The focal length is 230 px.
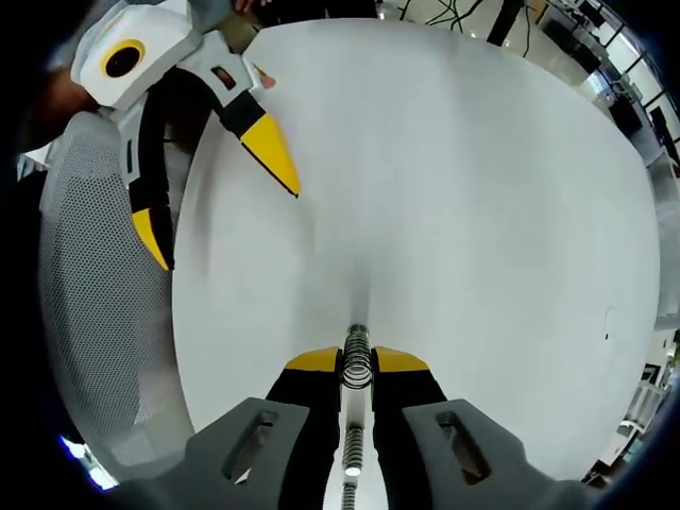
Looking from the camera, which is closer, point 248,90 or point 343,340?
point 248,90

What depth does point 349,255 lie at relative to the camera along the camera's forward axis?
6.74 inches

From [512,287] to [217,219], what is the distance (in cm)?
27.5

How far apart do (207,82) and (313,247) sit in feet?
0.47

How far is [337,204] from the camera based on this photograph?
176 millimetres

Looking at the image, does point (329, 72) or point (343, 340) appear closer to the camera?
point (343, 340)

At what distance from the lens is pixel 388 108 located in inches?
7.33

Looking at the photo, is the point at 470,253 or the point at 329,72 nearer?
the point at 470,253

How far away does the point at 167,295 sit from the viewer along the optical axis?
7.87 inches

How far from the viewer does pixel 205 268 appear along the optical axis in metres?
0.17

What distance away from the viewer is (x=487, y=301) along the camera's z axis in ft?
0.53

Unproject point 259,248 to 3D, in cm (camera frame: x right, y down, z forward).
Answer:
(-7.3, -0.3, 17.5)

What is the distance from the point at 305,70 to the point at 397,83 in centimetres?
10.9

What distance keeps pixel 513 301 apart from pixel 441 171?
0.13 meters

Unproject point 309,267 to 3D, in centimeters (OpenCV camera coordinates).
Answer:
(-3.0, 1.2, 17.1)

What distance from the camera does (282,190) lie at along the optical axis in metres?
0.18

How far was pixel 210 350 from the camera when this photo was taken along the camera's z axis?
166 millimetres

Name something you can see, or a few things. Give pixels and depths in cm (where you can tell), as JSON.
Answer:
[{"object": "white bench", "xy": [478, 191], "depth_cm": 17.3}, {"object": "spring", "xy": [358, 374]}]
